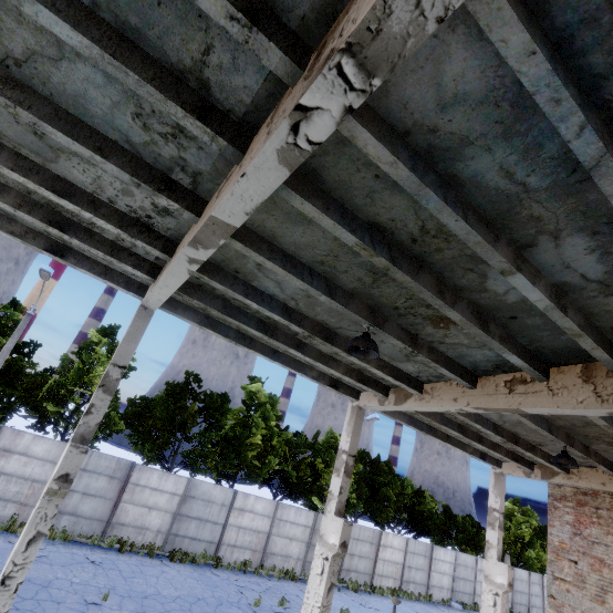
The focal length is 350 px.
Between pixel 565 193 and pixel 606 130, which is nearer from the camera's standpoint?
pixel 606 130

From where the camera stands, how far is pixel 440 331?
6.06 meters

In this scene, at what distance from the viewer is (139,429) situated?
2108cm

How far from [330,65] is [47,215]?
538cm

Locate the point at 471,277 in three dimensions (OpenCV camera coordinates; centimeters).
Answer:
(214, -37, 473)

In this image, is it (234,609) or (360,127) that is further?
(234,609)

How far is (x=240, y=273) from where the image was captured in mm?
5924

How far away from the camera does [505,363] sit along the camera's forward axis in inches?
256

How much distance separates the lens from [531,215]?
148 inches

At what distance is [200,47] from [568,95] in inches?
110

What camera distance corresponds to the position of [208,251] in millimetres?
4384

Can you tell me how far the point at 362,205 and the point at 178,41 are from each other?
2279mm

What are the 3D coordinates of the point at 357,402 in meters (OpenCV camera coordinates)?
(1.38, 2.62, 9.57)

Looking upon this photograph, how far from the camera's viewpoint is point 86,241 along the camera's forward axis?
18.7 feet

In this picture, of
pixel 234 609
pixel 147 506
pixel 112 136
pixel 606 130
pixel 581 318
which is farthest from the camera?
pixel 147 506

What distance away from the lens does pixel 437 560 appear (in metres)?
27.7

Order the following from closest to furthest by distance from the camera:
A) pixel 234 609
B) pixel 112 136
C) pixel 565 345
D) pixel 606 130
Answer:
pixel 606 130
pixel 112 136
pixel 565 345
pixel 234 609

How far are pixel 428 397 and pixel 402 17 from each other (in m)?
7.26

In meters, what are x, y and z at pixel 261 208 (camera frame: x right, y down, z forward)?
(-0.58, -1.22, 4.50)

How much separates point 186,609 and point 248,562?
8029 millimetres

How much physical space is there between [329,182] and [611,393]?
5189 mm

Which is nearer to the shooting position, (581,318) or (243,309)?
(581,318)

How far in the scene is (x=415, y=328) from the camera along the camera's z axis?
20.2 ft
